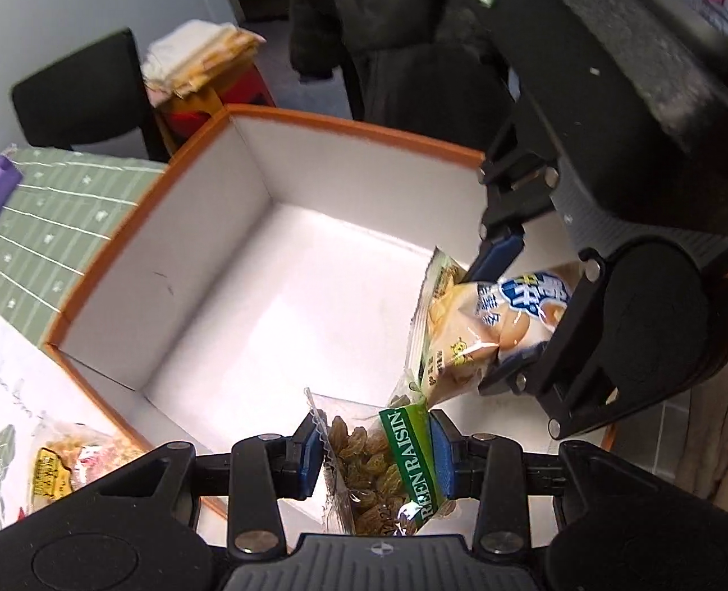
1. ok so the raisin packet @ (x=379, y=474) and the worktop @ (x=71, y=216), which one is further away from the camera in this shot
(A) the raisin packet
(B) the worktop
B
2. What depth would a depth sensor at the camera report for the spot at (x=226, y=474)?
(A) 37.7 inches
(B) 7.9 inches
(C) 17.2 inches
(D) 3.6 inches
D
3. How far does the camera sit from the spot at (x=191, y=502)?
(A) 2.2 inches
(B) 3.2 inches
B
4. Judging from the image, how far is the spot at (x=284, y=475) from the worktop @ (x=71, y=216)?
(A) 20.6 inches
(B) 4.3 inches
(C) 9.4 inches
A
